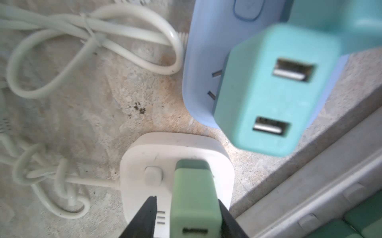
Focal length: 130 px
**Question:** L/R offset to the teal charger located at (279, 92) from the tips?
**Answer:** From here, 3.2 centimeters to the right.

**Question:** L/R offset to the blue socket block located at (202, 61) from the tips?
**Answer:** From here, 1.2 centimeters to the right.

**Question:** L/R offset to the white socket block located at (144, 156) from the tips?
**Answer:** From here, 3.0 centimeters to the left.

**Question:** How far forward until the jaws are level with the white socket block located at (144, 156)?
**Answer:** The white socket block located at (144, 156) is 2.3 centimeters ahead.

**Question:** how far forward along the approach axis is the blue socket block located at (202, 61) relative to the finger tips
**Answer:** 3.1 centimeters ahead.

